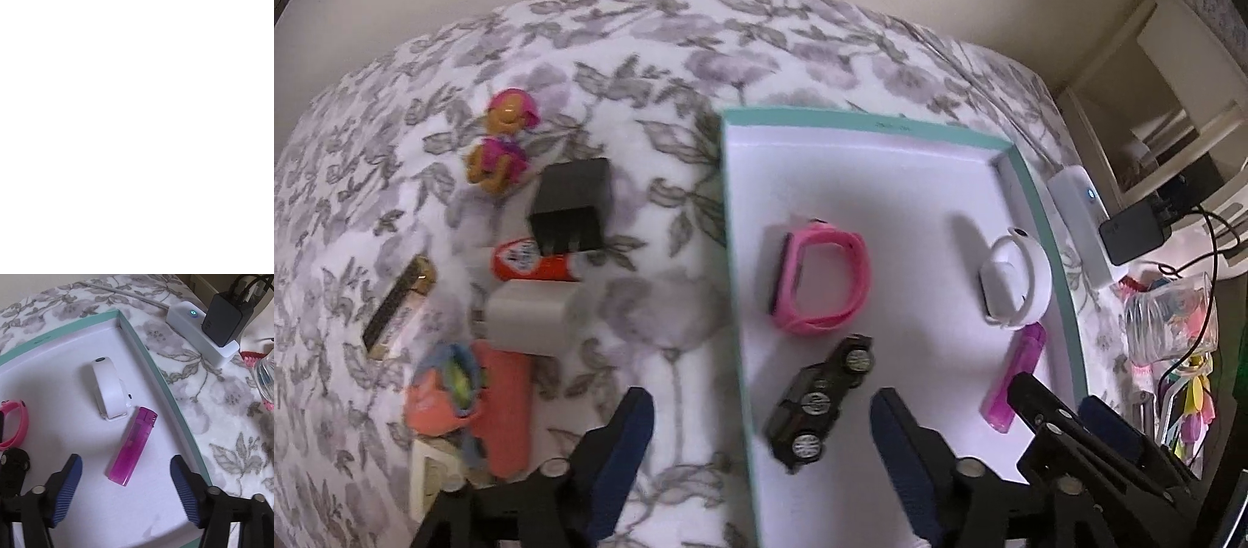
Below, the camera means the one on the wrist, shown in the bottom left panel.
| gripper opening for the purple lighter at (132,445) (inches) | 0.7 |
